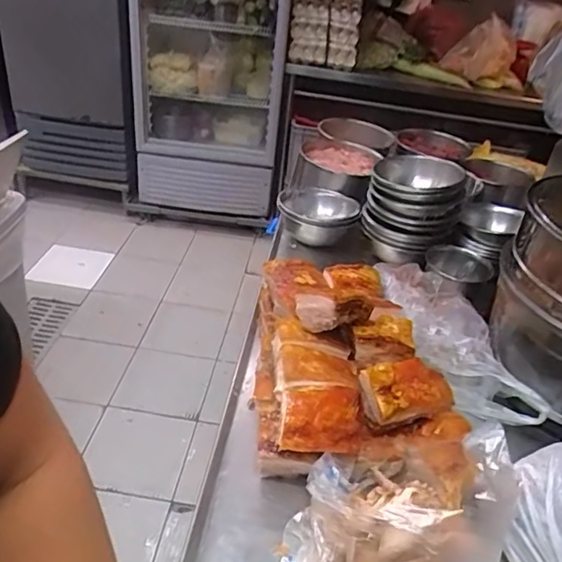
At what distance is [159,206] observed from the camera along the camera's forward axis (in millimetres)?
2731

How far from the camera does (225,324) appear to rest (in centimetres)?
230.6

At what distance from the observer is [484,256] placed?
1052 millimetres

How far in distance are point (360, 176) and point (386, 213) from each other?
0.553 feet

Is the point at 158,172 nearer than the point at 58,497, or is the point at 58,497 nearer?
the point at 58,497

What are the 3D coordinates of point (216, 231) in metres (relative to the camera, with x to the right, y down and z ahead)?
(-0.329, -0.254, 2.855)

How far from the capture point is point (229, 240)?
2744 mm

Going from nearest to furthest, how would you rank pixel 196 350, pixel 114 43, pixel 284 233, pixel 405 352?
1. pixel 405 352
2. pixel 284 233
3. pixel 196 350
4. pixel 114 43

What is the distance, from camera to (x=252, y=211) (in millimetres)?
2780

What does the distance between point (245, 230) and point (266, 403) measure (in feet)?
7.106

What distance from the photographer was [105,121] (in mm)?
2672

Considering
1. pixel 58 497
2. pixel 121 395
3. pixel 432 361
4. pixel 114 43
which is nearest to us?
pixel 58 497

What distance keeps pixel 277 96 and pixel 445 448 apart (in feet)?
7.854

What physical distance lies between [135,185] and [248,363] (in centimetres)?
213.6

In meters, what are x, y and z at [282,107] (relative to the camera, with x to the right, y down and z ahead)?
(0.009, -0.856, 2.748)

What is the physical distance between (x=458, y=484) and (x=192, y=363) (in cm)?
150.8

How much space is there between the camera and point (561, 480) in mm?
605

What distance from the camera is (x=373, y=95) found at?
2.746 meters

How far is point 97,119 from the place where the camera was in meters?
2.677

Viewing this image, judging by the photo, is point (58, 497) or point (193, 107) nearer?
point (58, 497)

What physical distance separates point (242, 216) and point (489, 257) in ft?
6.110

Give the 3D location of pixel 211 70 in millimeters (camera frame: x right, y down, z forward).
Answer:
(-340, -1024, 2711)

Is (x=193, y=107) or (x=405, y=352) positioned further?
(x=193, y=107)
